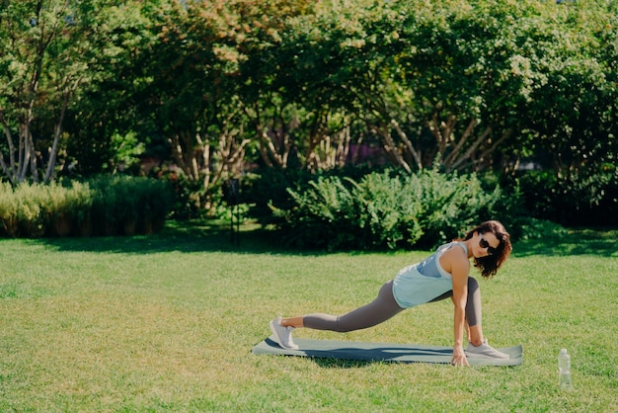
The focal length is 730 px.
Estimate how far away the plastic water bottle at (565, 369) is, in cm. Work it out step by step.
Endpoints: (564, 348), (565, 390)
True span ≈ 32.8 cm
Apparent span = √((565 - 564)² + (390 - 348)²) = 42 px
Depth = focal length × true span / apparent span = 730 × 32.8 / 42 = 570.1 cm
